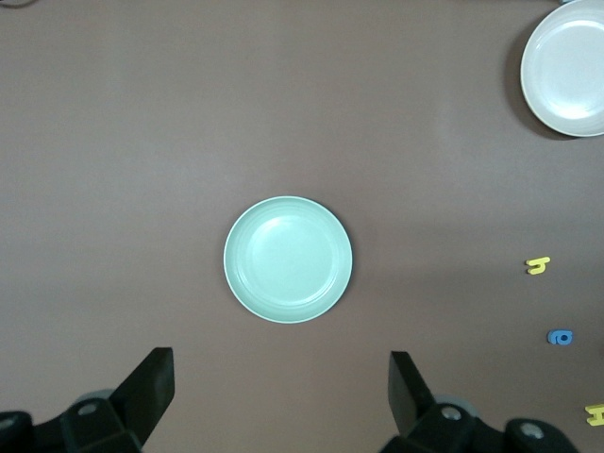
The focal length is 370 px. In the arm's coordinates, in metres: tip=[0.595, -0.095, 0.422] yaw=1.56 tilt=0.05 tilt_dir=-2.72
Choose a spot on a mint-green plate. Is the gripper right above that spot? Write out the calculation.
Mint-green plate: pixel (288, 250)
Where the gripper would land: (304, 257)
Gap right in the image ≈ -0.025 m
Gap up in the image ≈ 0.011 m
Image right, in the arm's axes = (cos(yaw), sin(yaw)) = (cos(1.56), sin(1.56)) = (0.011, 1.000)
Image up, in the arm's axes = (-sin(yaw), cos(yaw)) = (-1.000, 0.011)
Move = gap right · image right + gap up · image up = -0.025 · (0.011, 1.000) + 0.011 · (-1.000, 0.011) = (-0.011, -0.025) m
New position = tip + move = (0.595, -0.095) + (-0.011, -0.025) = (0.584, -0.120) m
Distance to move = √((-0.011)² + (-0.025)²) = 0.027 m
Lined up (within 0.02 m)? 0.027 ≥ 0.02, so no
